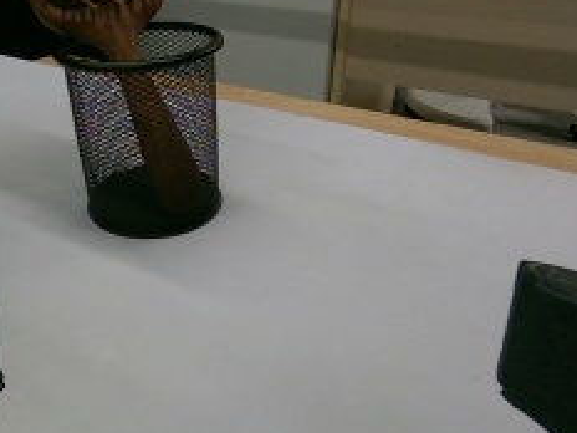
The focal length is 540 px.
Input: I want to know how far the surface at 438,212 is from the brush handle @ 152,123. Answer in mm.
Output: I'd say 177 mm.
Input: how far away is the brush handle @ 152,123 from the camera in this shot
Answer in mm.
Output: Depth: 272 mm.
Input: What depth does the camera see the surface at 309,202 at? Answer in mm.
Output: Somewhere near 343 mm.
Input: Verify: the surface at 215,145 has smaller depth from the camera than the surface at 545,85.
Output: Yes
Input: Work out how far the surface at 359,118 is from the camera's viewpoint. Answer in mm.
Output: Roughly 515 mm.
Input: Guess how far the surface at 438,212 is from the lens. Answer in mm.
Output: Its depth is about 341 mm.
